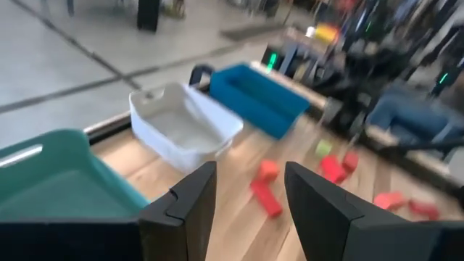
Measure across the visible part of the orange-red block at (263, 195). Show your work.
True size: about 7.8 cm
Edge pixels: (254, 180), (277, 215)
Apparent size = sqrt((277 - 254)^2 + (215 - 180)^2) = 42 px
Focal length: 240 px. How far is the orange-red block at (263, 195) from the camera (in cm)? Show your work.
Depth = focal length * true size / apparent size = 240 * 7.8 / 42 = 44.6 cm
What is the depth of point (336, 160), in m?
0.55
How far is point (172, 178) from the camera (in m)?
0.41
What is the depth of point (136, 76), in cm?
221.1
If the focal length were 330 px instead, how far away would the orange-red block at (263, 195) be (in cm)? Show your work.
Depth = focal length * true size / apparent size = 330 * 7.8 / 42 = 61.3 cm
